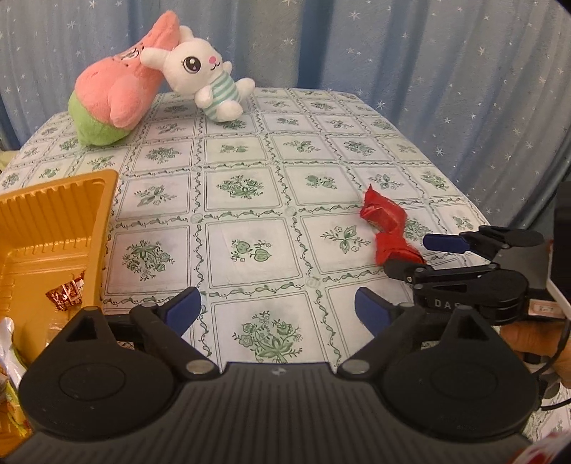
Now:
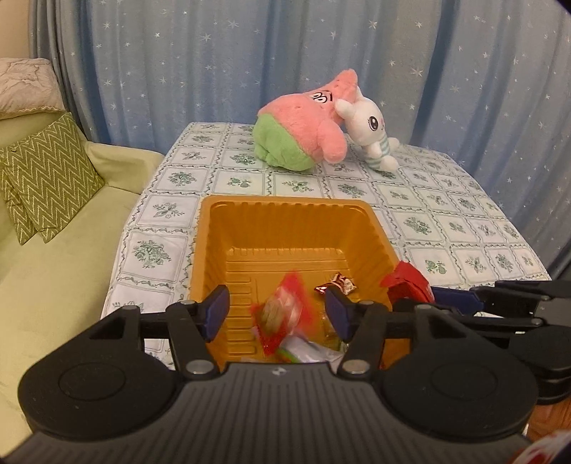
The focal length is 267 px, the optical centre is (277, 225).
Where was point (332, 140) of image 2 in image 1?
[116, 100]
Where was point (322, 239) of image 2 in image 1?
[77, 228]
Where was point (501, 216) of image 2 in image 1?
[420, 161]
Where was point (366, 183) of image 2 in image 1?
[191, 141]
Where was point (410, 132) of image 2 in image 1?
[295, 73]
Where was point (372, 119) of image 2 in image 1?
[189, 59]
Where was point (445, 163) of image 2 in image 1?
[343, 102]
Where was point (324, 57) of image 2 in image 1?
[184, 11]
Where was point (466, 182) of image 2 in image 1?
[369, 121]
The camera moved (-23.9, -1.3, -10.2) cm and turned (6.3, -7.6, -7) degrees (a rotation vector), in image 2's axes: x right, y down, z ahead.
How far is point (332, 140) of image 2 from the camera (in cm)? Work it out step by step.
Same point in image 1: (116, 100)
Lens distortion: too large to triangulate
Estimated depth ≈ 41.8 cm
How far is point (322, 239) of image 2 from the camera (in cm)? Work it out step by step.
Same point in image 1: (77, 228)
Lens distortion: too large to triangulate
Estimated depth ≈ 35.1 cm
